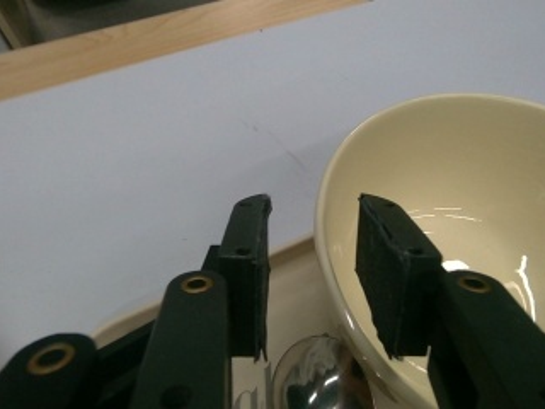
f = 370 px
<question>What depth does the camera see the bowl seen at (511,186) at?</question>
<answer>6.0 inches</answer>
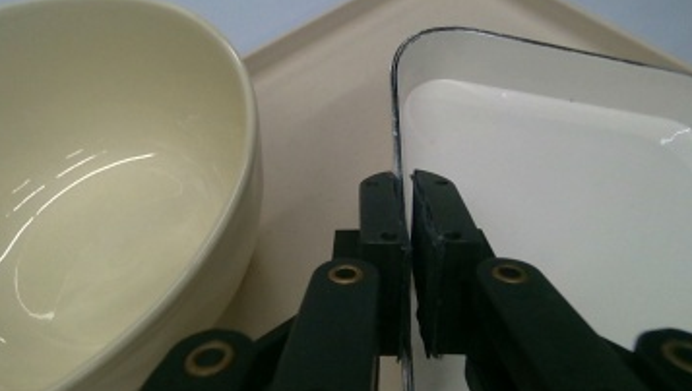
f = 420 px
<question>What depth does the camera see the surface at (559,78) at?</question>
<answer>6.0 inches</answer>
